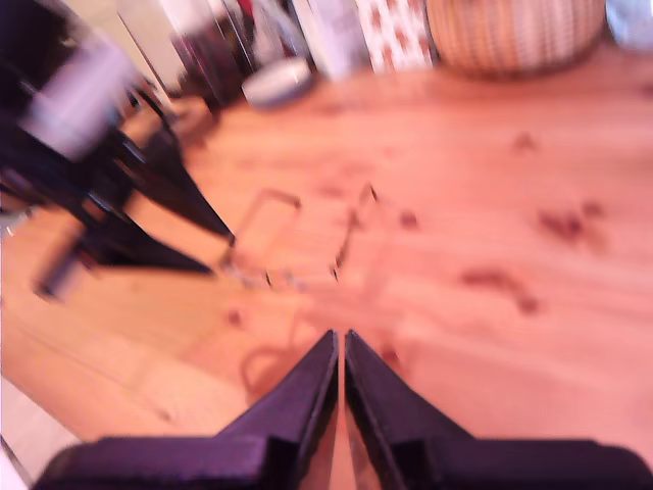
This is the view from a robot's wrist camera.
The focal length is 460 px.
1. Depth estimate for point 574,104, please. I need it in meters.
0.496 m
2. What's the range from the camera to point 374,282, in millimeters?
396 mm
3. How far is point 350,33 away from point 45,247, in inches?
23.3 in
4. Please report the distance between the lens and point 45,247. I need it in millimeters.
694 mm
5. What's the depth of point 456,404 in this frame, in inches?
11.4 in
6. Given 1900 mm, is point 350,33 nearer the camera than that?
Yes
